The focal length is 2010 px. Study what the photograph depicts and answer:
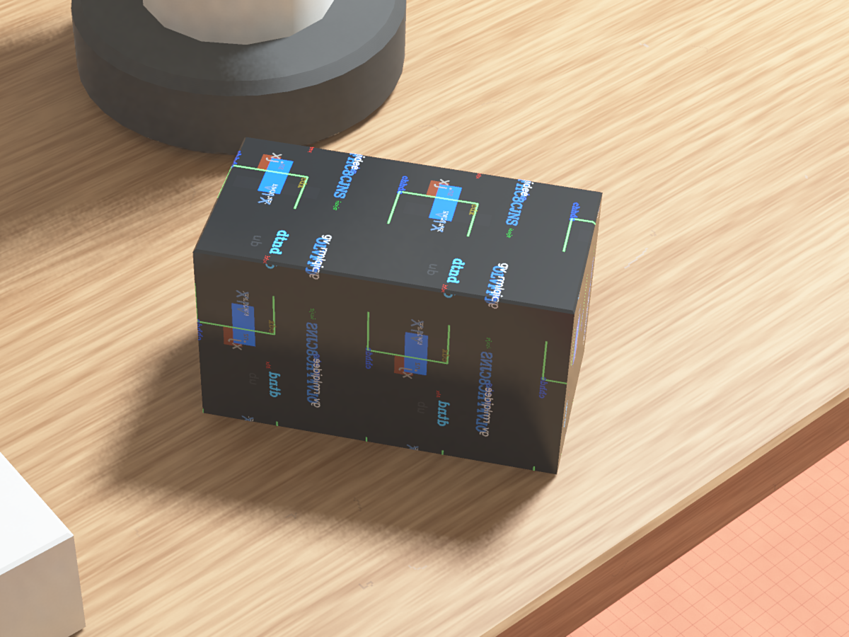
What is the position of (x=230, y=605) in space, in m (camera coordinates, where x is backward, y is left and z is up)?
(-0.613, 0.059, -0.088)

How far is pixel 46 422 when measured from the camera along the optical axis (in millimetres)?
667

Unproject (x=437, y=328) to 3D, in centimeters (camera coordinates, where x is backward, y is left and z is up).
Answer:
(-62.3, -0.4, -0.3)

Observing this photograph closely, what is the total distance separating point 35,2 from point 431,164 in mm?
196

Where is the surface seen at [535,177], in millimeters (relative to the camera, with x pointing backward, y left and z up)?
(-770, -42, 54)

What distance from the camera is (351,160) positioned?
2.157 ft

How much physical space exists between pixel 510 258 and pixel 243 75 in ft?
0.579

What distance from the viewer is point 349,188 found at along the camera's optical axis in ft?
2.122

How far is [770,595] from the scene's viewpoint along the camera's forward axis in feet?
4.630

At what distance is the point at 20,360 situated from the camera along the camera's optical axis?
0.688 meters

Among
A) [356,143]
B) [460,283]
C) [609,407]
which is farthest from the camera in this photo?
[356,143]

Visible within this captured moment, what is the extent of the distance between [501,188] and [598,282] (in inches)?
3.58

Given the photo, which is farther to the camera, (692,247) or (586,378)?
(692,247)

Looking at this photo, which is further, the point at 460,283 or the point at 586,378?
the point at 586,378

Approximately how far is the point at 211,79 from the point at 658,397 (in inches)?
8.20

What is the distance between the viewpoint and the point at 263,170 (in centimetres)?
65.2

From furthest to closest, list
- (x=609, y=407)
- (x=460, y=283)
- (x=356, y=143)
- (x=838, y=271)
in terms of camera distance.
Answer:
1. (x=356, y=143)
2. (x=838, y=271)
3. (x=609, y=407)
4. (x=460, y=283)

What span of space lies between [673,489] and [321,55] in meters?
0.226

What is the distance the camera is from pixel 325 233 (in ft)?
2.068

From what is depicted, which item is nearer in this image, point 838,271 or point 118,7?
point 838,271

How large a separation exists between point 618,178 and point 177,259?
173mm

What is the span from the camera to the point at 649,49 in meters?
0.835

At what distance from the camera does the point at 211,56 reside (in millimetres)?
762
